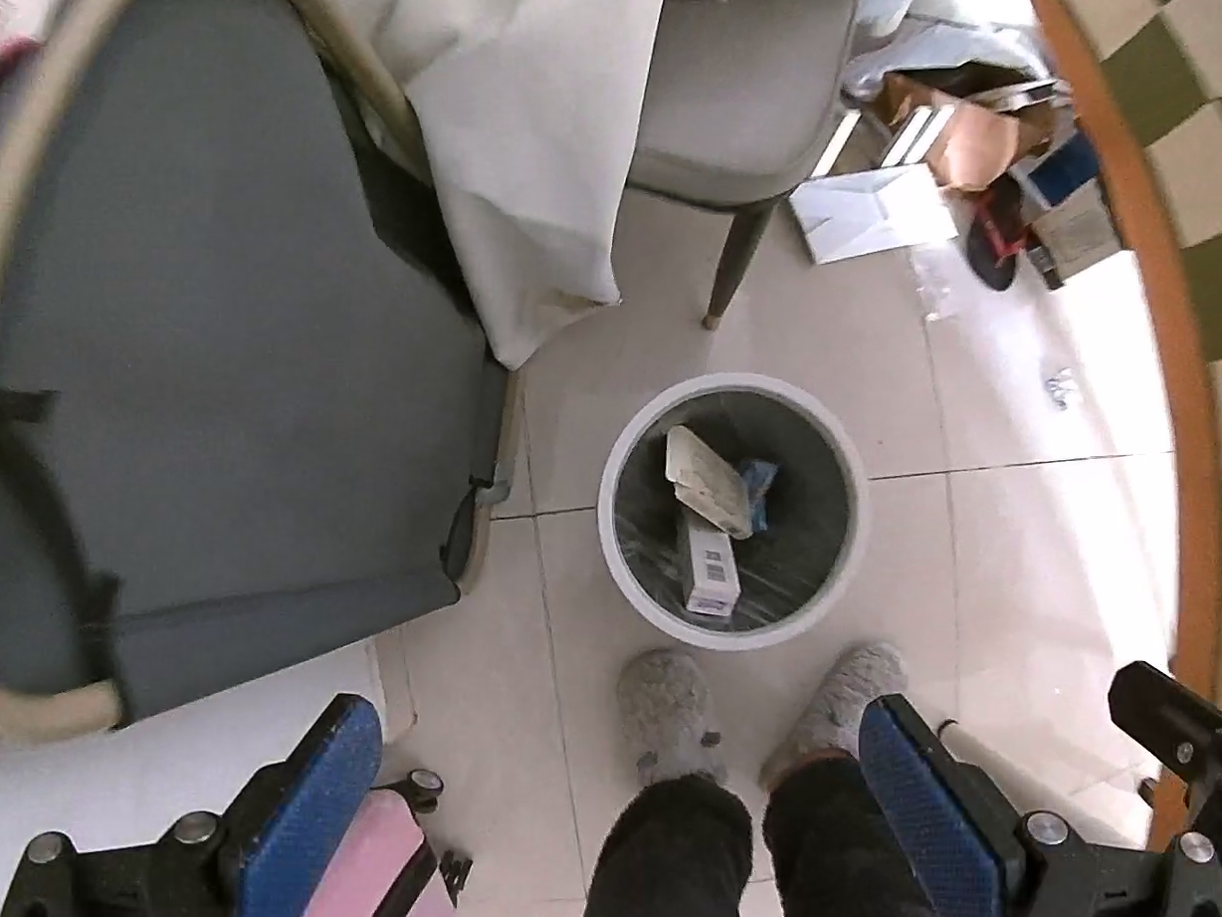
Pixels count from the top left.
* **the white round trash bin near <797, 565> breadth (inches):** 9.7
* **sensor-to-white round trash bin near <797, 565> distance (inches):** 23.5
